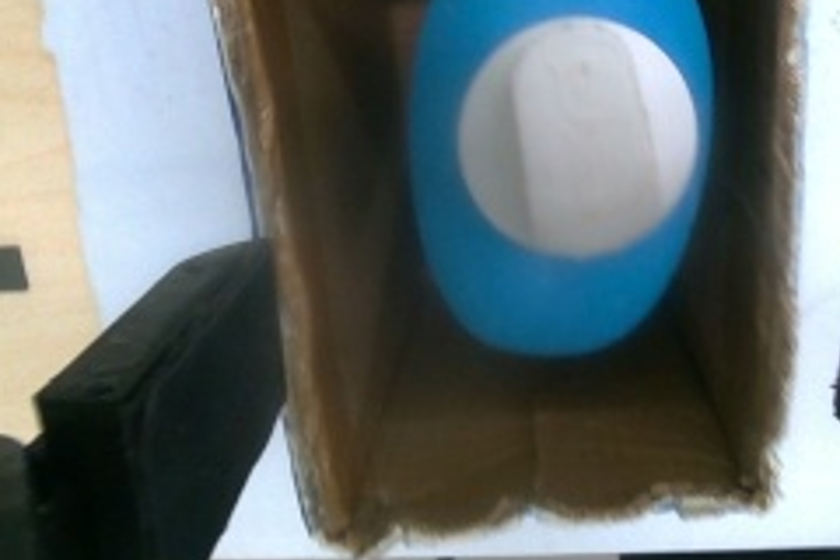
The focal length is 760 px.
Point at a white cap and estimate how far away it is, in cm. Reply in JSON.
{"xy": [579, 138], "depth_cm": 9.4}
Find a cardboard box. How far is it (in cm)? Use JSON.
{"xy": [449, 435], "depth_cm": 18.2}
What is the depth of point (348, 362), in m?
0.169
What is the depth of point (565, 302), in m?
0.132
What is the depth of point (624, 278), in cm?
13.0
